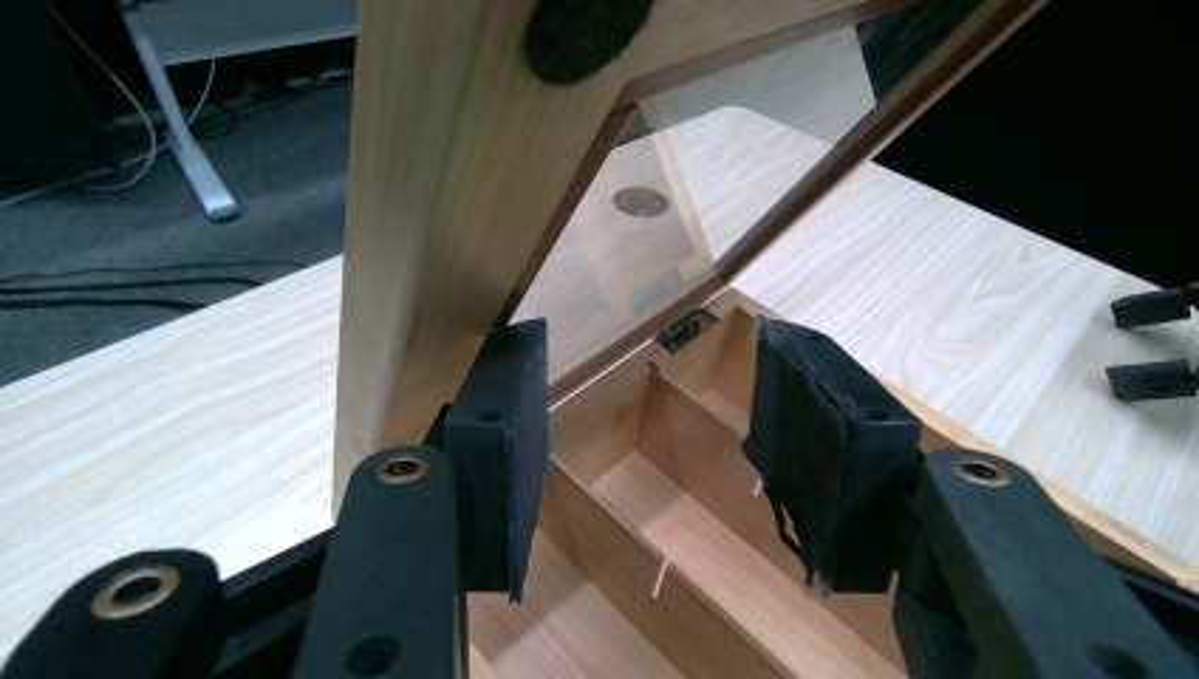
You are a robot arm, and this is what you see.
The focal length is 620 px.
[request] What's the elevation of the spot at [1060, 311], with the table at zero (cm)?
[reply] roughly 0.0 cm
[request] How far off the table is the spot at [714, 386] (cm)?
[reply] roughly 1.9 cm
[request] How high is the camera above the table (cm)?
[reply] roughly 28.4 cm
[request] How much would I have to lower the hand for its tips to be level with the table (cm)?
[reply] roughly 20.2 cm
